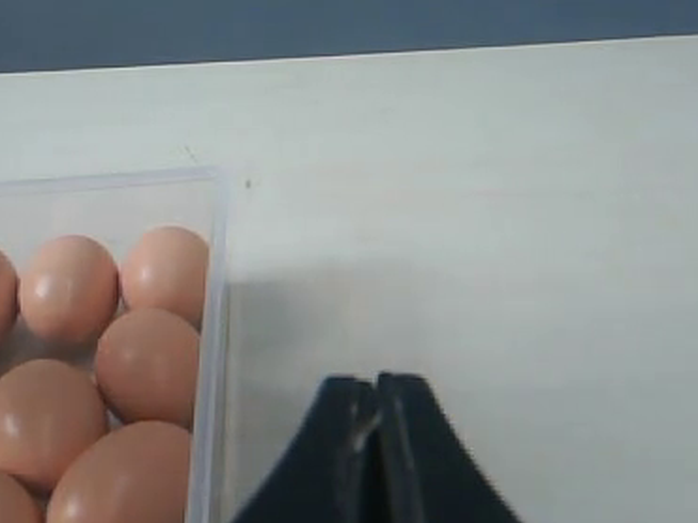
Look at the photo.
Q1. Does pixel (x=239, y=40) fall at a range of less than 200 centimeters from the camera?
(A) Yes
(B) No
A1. A

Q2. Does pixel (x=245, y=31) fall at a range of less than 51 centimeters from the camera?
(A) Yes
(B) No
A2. B

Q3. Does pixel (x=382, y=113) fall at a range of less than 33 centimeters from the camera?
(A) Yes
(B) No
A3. B

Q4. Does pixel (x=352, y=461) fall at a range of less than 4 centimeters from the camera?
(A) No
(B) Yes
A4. A

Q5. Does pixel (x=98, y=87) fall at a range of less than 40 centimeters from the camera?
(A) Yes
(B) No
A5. B

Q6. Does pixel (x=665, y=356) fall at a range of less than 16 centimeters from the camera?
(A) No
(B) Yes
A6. A

